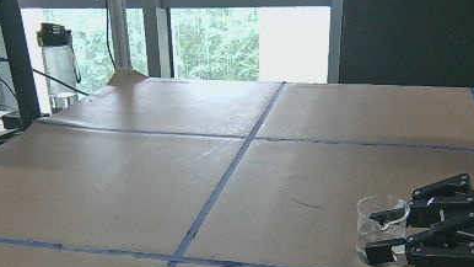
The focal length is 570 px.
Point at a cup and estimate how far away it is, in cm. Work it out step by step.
Pixel: (372, 230)
Endpoints: (357, 231), (405, 231)
Apparent size = 405 - 357 = 48 px
True size: about 4.6 cm
Depth = focal length * true size / apparent size = 570 * 4.6 / 48 = 54.6 cm
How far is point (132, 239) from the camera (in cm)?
64.3
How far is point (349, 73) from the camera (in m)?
1.712
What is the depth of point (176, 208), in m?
0.714
